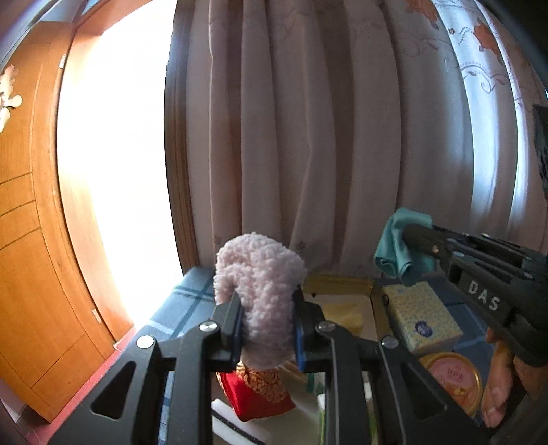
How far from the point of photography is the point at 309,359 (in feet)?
0.217

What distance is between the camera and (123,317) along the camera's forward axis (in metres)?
1.023

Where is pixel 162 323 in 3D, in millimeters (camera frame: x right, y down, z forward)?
(-168, 143, 280)

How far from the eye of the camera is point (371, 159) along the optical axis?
290mm

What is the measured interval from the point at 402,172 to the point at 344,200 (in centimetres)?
12.2

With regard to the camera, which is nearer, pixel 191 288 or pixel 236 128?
pixel 236 128

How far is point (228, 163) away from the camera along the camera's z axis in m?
0.327

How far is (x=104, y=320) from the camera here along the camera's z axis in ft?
2.888

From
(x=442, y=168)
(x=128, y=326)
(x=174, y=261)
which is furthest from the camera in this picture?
(x=128, y=326)

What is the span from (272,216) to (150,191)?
349 mm

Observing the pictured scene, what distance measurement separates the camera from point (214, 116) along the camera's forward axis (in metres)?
0.288

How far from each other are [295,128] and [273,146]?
0.197 feet

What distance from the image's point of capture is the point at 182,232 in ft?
1.520

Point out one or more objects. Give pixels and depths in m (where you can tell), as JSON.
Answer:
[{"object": "red embroidered pouch", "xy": [257, 394]}, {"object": "yellow-rimmed box", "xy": [343, 284], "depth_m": 0.309}, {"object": "round tin", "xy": [452, 377]}, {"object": "tissue pack", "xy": [421, 318], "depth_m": 0.207}, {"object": "fluffy pale-pink cloth", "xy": [260, 274], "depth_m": 0.103}]

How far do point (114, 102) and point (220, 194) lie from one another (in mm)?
613

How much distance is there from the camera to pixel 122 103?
0.452 metres

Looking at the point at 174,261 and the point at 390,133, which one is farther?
the point at 174,261

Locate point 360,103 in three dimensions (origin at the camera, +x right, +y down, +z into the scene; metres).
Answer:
(0.143, -0.201, 0.255)
